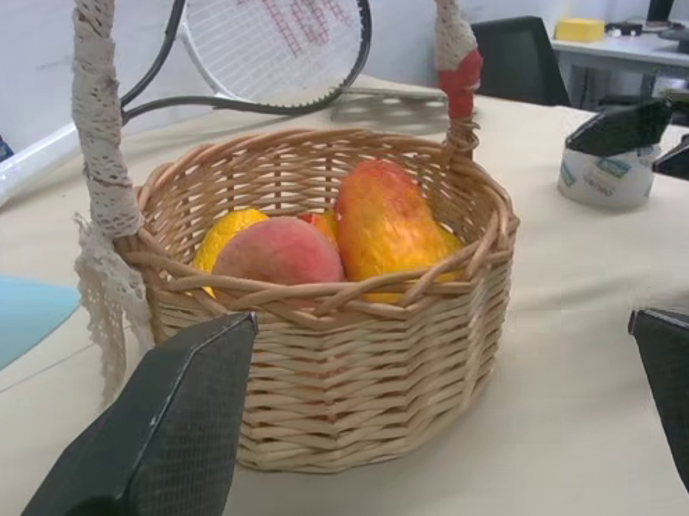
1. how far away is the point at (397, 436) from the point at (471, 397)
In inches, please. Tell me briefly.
Around 2.1 inches, point to point.
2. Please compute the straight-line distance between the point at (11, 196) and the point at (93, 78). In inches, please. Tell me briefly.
Looks like 17.8 inches.
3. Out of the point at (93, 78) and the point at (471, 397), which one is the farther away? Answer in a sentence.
I'd go with the point at (471, 397).
